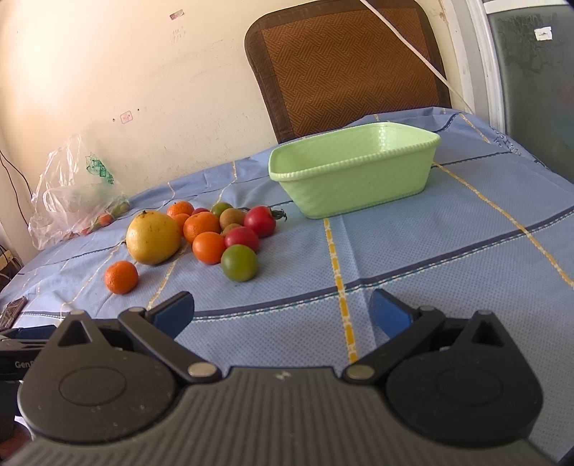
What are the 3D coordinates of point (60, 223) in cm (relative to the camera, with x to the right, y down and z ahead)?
(-50.6, -1.5, 46.2)

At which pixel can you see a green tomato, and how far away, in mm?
(239, 262), 198 mm

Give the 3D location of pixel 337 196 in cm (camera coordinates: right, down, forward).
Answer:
(5.1, -3.0, 23.4)

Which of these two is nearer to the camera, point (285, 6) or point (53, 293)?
point (53, 293)

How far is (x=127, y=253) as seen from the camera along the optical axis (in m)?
0.33

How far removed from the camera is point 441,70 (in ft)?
1.36

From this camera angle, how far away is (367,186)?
0.750 ft

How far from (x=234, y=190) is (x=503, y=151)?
415mm

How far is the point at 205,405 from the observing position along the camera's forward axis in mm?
44

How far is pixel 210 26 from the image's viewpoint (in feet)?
1.36

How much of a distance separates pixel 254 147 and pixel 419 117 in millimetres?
347

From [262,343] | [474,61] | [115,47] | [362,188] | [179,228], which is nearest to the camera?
[262,343]

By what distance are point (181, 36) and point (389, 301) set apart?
59.6 centimetres

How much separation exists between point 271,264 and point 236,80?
42.7 cm

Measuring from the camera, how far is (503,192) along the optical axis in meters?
0.20

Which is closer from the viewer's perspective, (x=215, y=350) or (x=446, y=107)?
(x=215, y=350)

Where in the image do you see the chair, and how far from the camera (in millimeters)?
(344, 68), 434 millimeters

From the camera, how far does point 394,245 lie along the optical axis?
0.19 metres

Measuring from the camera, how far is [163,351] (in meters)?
0.06
